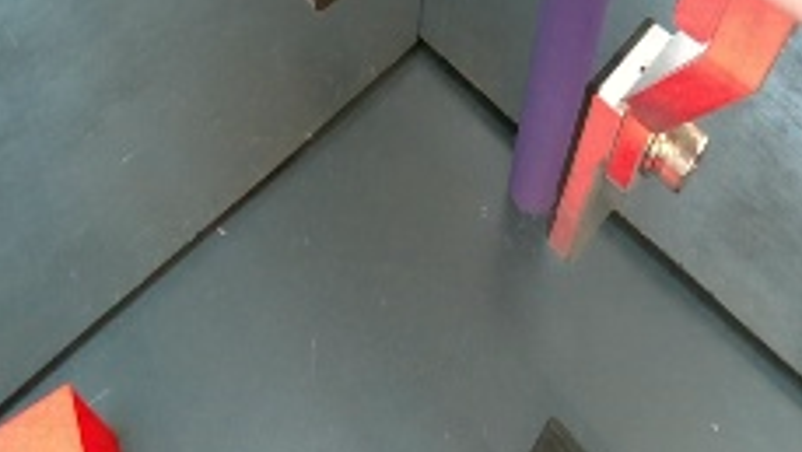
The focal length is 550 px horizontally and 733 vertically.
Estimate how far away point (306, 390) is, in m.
0.298
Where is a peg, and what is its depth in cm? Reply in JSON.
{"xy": [569, 61], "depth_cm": 27.2}
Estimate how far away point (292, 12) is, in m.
0.360
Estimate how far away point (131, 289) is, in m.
0.316
